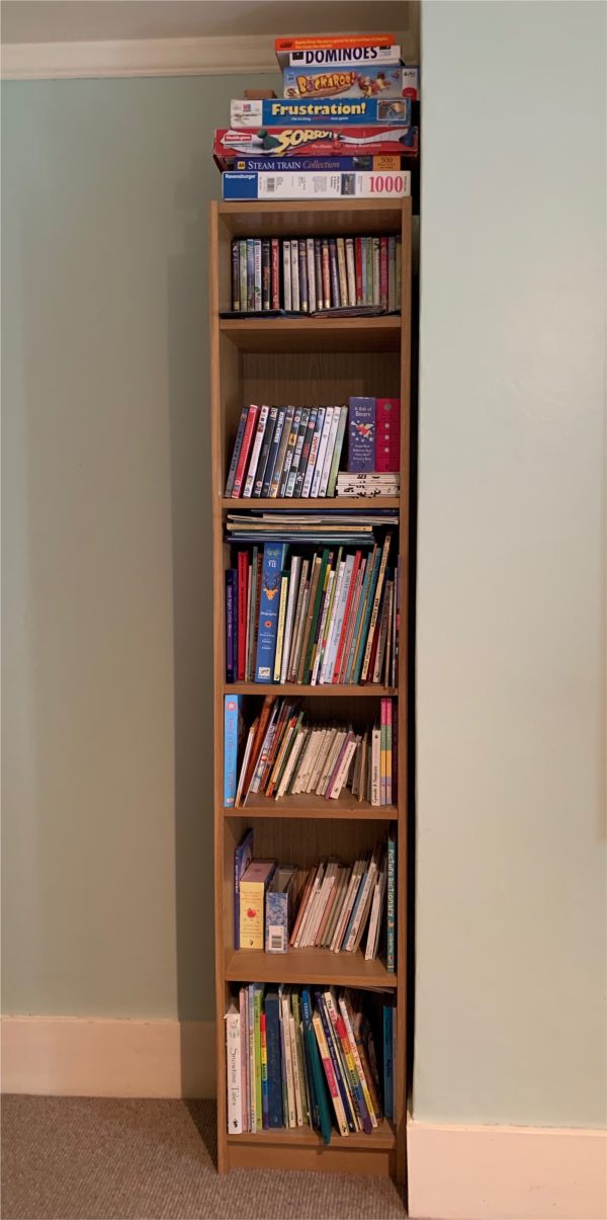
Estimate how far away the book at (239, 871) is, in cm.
213.0
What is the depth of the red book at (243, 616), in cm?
201.8
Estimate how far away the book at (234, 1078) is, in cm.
204.5
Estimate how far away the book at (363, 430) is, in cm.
196.1
